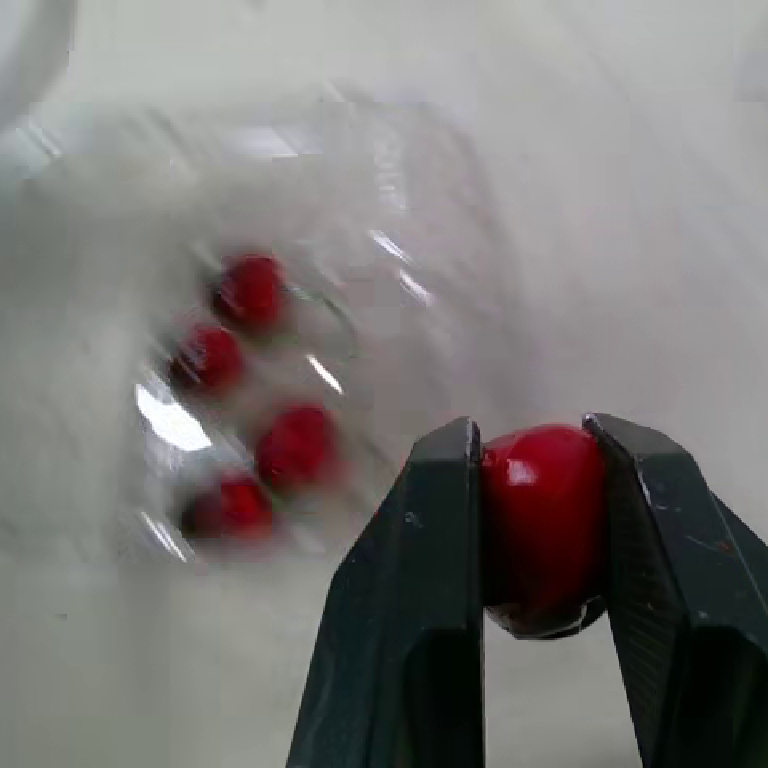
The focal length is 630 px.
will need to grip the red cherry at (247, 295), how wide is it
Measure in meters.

Looks like 0.026 m.

